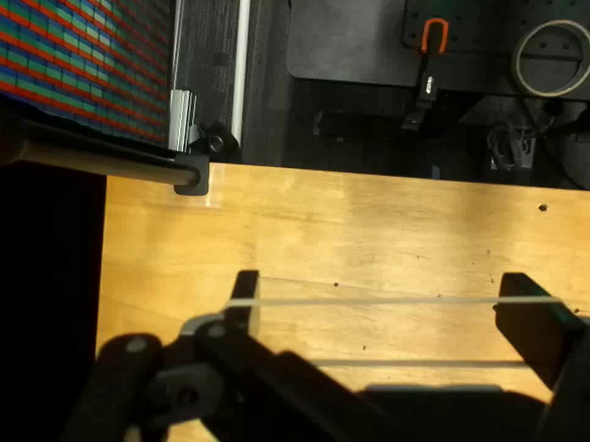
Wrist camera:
Q: What's the z-distance of point <550, 89> from the camera?
A: 11.9 cm B: 55.5 cm C: 19.9 cm D: 33.3 cm
A: B
Q: What's the z-distance of point <570, 401> from the camera?
A: 15.4 cm B: 8.1 cm
A: B
Q: What's the z-distance of point <589, 139> from the camera?
A: 60.1 cm B: 235.1 cm C: 118.9 cm
A: A
